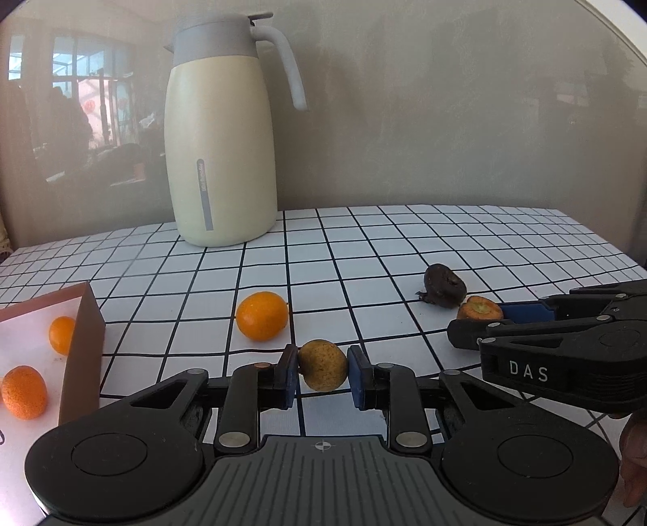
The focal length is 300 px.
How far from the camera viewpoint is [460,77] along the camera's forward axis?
38.1 cm

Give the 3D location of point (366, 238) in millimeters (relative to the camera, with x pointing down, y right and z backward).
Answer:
(-48, 51, -355)

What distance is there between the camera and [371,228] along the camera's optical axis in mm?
380

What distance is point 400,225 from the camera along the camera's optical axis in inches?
15.32

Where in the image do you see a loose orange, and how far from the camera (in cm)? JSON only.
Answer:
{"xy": [262, 315], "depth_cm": 19.8}

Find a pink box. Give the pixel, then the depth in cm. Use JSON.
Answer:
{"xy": [80, 348], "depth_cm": 14.8}

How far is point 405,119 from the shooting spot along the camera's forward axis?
41.6 centimetres

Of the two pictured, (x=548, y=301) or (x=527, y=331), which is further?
(x=548, y=301)

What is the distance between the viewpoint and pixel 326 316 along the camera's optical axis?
0.237 m

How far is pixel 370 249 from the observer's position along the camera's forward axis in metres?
0.333

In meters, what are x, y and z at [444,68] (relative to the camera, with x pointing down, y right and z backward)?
(-0.341, 0.195, -0.372)

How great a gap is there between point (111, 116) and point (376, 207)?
45.9 cm

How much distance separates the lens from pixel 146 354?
19.5cm

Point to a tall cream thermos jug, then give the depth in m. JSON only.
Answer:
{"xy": [220, 162], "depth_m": 0.288}

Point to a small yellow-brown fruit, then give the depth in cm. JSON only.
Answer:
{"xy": [322, 365], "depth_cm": 13.6}

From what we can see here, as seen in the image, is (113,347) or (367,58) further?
(367,58)

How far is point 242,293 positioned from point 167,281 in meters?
0.089

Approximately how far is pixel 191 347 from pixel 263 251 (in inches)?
5.96

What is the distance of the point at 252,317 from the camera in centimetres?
19.7

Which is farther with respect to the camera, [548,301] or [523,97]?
[523,97]

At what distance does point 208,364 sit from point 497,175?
55.9cm
